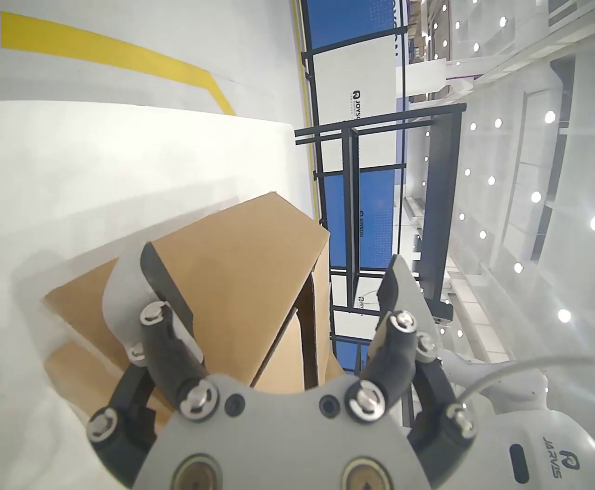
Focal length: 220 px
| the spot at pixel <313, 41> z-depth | 243.9 centimetres. |
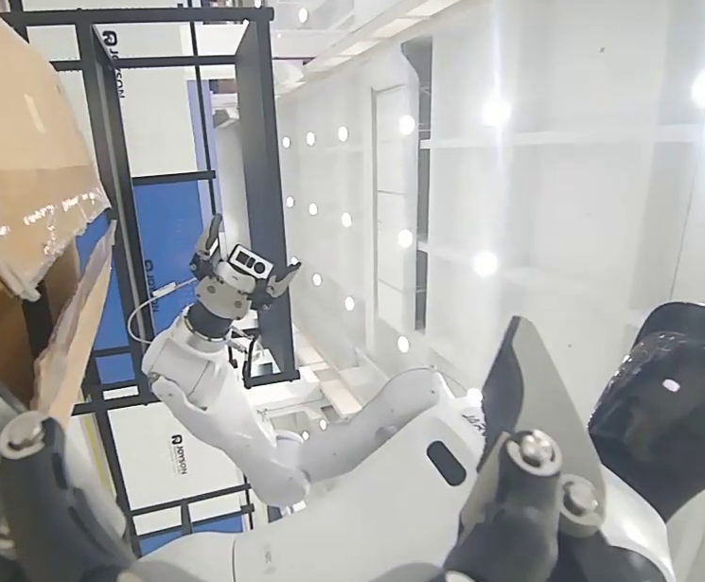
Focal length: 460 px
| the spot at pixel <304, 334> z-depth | 766.2 centimetres. |
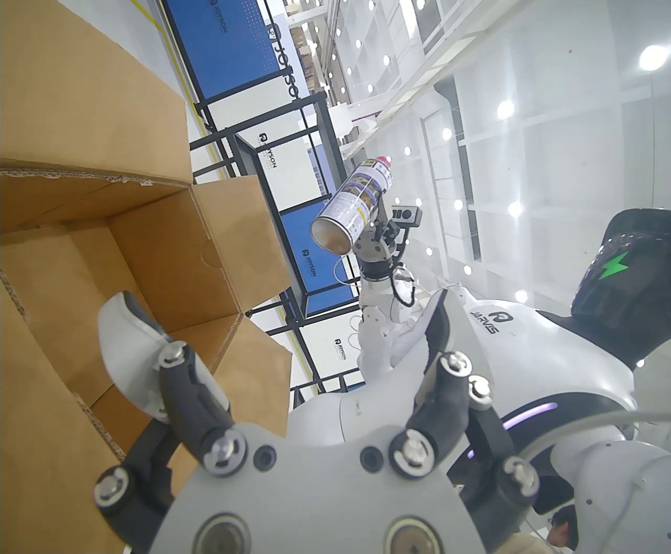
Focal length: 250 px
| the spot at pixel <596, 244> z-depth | 357.2 centimetres. |
